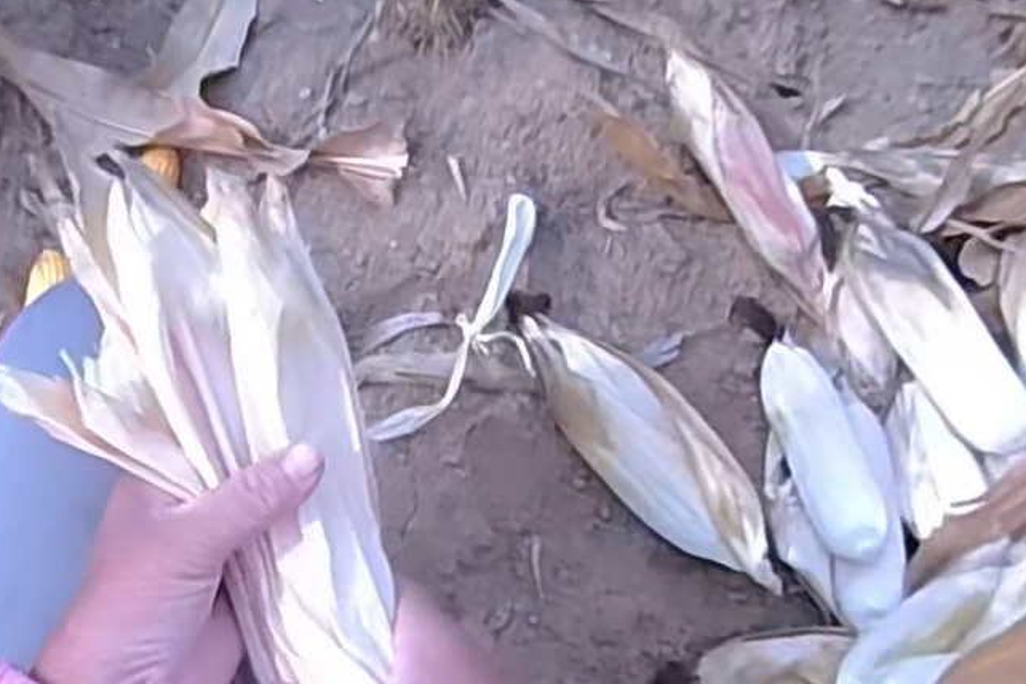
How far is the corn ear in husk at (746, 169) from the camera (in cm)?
109.1
